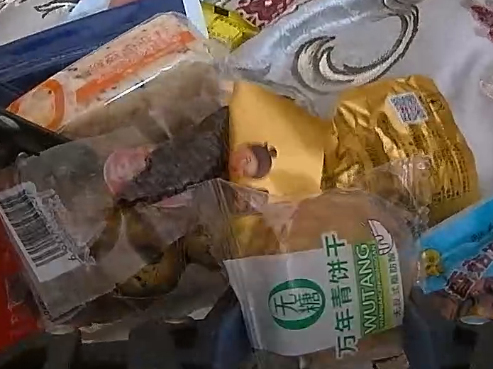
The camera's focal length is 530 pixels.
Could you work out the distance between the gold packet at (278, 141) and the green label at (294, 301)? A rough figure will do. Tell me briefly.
Just about 0.06 m.

